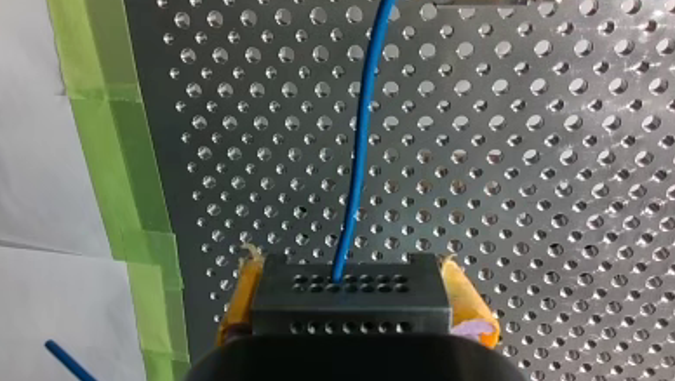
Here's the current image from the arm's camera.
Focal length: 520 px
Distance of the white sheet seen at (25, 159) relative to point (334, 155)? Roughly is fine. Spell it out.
Twenty-two centimetres.

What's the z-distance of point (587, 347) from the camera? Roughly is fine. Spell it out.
Thirty-five centimetres.

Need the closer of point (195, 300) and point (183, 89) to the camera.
Point (183, 89).

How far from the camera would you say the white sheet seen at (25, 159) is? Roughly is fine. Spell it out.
Thirty-six centimetres.

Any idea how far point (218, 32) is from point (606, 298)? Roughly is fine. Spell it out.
Twenty-nine centimetres.

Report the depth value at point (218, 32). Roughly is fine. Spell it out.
Thirty-one centimetres.

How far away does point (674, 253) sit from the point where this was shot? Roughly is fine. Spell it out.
Thirty-one centimetres.

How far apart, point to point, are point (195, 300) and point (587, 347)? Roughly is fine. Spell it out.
Twenty-eight centimetres.

